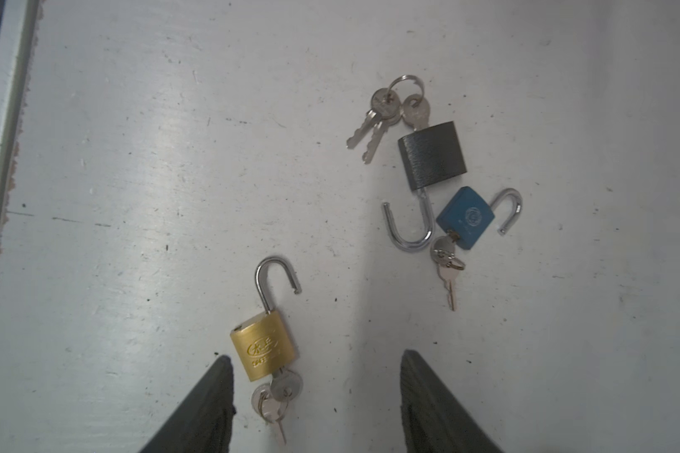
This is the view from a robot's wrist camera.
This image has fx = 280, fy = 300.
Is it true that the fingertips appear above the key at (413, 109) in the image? No
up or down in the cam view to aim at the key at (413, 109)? Up
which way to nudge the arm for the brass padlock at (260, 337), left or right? Left
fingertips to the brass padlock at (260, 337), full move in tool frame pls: Left: 0.022 m / down: 0.021 m / forward: 0.035 m
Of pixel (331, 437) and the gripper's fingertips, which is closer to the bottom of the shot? Pixel (331, 437)
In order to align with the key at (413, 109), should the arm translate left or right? Right
